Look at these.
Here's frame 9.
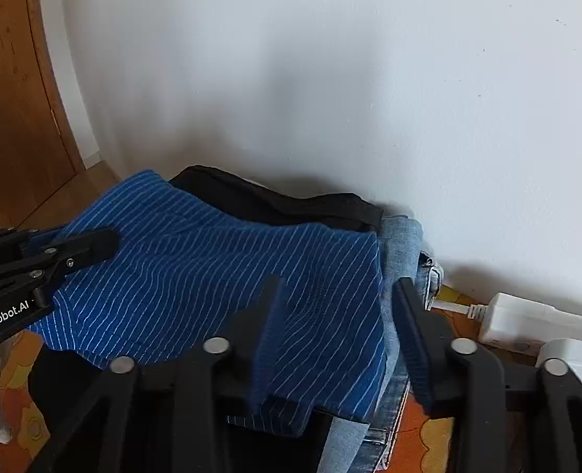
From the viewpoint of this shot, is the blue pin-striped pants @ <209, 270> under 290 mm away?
Yes.
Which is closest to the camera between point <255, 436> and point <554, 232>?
Point <255, 436>.
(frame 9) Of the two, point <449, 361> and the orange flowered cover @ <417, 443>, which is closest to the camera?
Point <449, 361>.
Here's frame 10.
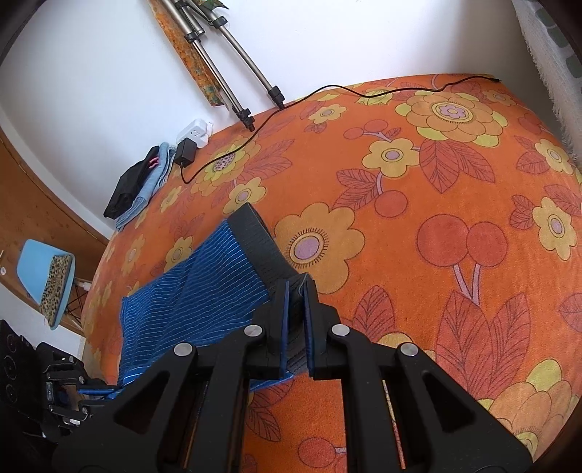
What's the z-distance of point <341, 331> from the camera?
75 mm.
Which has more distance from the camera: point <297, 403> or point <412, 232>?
Point <412, 232>.
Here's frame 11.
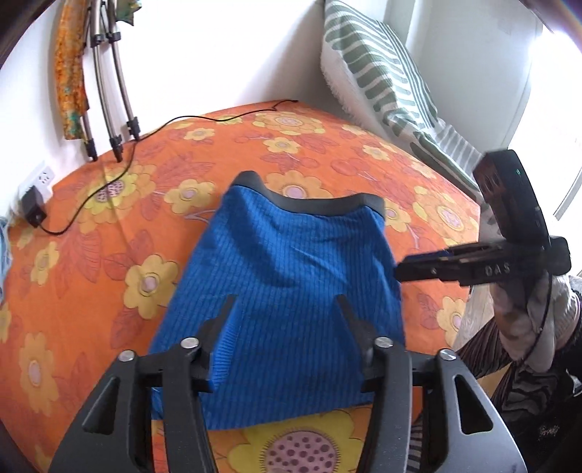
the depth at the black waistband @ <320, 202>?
262 mm.
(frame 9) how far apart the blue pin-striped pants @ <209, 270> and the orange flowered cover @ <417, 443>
162 mm.
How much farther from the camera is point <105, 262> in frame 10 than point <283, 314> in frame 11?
355 mm.
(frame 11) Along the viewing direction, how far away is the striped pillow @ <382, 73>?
450 mm.
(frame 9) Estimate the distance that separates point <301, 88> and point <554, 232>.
200 mm.
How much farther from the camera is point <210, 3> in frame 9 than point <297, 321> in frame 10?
122 mm.
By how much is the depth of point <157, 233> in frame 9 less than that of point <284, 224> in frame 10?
56 mm.
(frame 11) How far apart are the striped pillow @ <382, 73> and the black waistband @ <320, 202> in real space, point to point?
515 mm.
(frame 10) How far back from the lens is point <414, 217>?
175 mm.
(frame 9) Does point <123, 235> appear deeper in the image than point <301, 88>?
No.
